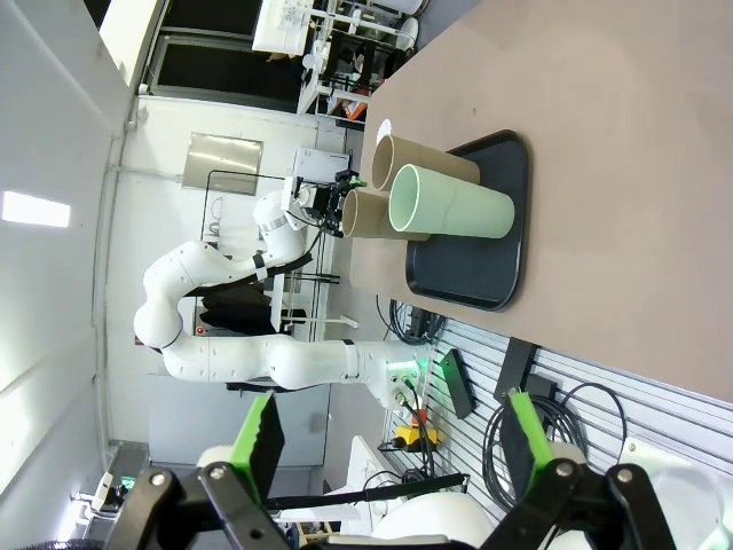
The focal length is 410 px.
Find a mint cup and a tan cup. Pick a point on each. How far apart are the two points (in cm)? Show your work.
Mint cup: pixel (431, 201), depth ≈ 48.1 cm
Tan cup: pixel (395, 151), depth ≈ 55.6 cm
Offset across the image ≈ 9.5 cm
Depth offset = 55.6 − 48.1 = 7.5 cm
Straight-line distance = √(offset across the image² + depth offset²) = √(9.5² + 7.5²) = 12.1 cm
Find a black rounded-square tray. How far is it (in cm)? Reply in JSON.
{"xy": [472, 272], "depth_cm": 63.1}
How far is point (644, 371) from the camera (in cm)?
33.3
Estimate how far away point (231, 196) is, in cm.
420.5
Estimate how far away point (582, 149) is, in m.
0.425
